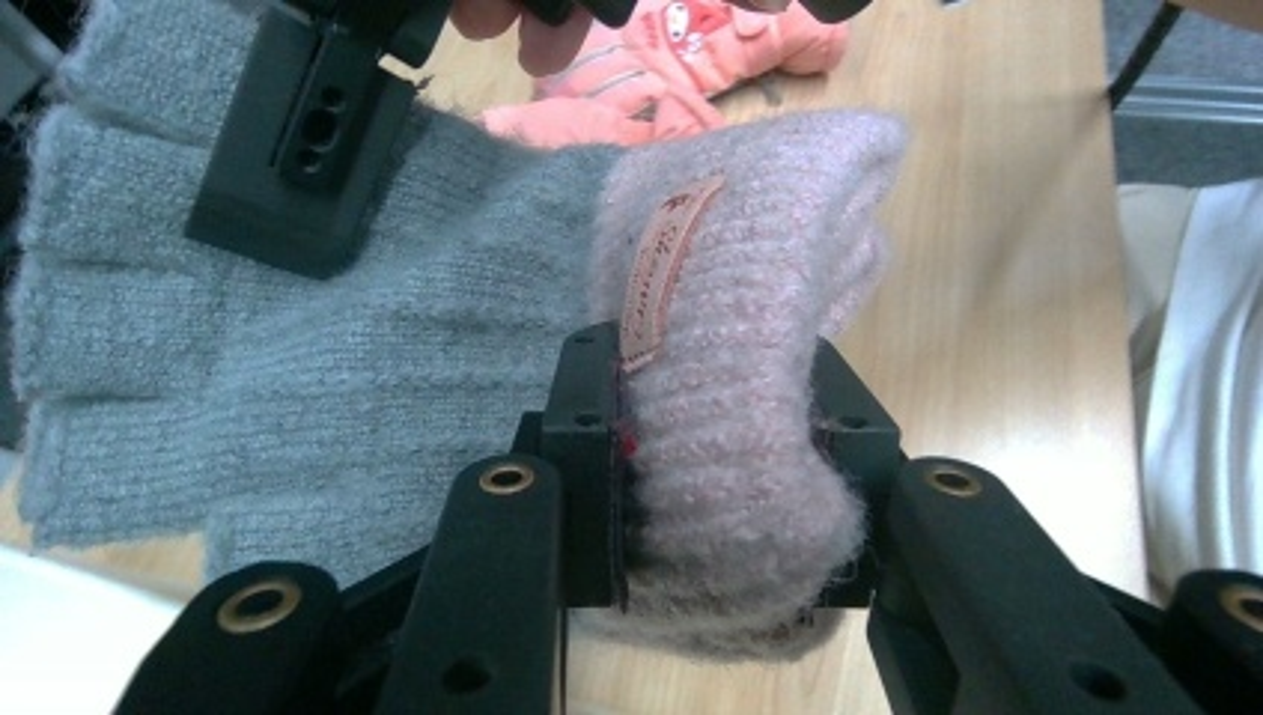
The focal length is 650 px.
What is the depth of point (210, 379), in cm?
12.0
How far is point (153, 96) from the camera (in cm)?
11.9
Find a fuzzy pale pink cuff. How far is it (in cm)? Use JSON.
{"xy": [752, 528], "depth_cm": 7.8}
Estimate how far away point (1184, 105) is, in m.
0.910
